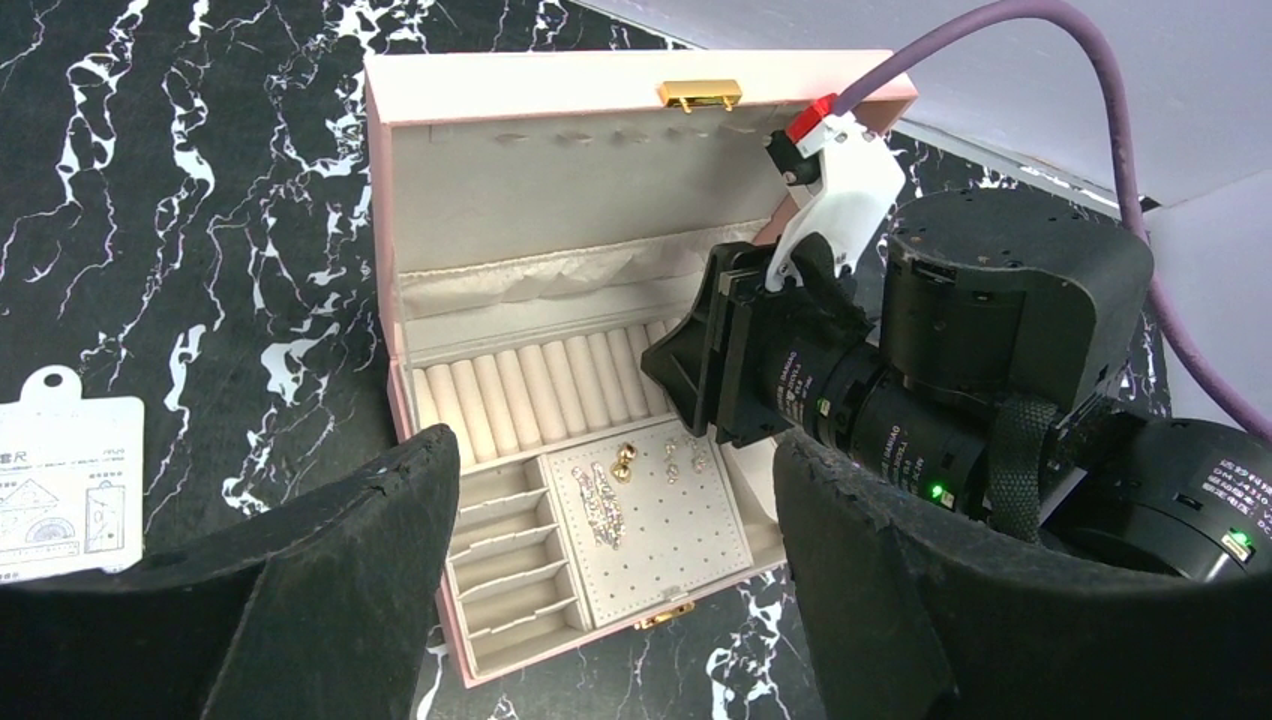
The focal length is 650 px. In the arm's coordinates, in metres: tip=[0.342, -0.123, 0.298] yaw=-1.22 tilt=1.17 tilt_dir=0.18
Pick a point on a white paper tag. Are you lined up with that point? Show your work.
White paper tag: at (68, 435)
Spot straight below the gripper: (454, 505)
Gap right in the image: about -0.206 m
Gap up in the image: about 0.032 m
Image right, in the arm's axes = (cos(yaw), sin(yaw)) = (cos(-1.22), sin(-1.22)) = (0.344, -0.939)
Image up, in the arm's axes = (-sin(yaw), cos(yaw)) = (0.939, 0.344)
Move = gap right * image right + gap up * image up = -0.206 * (0.344, -0.939) + 0.032 * (0.939, 0.344) = (-0.041, 0.204) m
New position = tip + move = (0.342, -0.123) + (-0.041, 0.204) = (0.301, 0.081) m
Distance to move = sqrt((-0.041)^2 + 0.204^2) = 0.208 m
Lined up (within 0.02 m)? 0.208 >= 0.02, so no
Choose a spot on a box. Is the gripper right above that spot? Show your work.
Box: at (572, 165)
Spot straight below the gripper: (454, 505)
Gap right in the image: about 0.016 m
Gap up in the image: about 0.133 m
Image right, in the arm's axes = (cos(yaw), sin(yaw)) = (cos(-1.22), sin(-1.22)) = (0.344, -0.939)
Image up, in the arm's axes = (-sin(yaw), cos(yaw)) = (0.939, 0.344)
Move = gap right * image right + gap up * image up = 0.016 * (0.344, -0.939) + 0.133 * (0.939, 0.344) = (0.130, 0.031) m
New position = tip + move = (0.342, -0.123) + (0.130, 0.031) = (0.472, -0.092) m
Distance to move = sqrt(0.130^2 + 0.031^2) = 0.134 m
Lined up (within 0.02 m)? 0.134 >= 0.02, so no
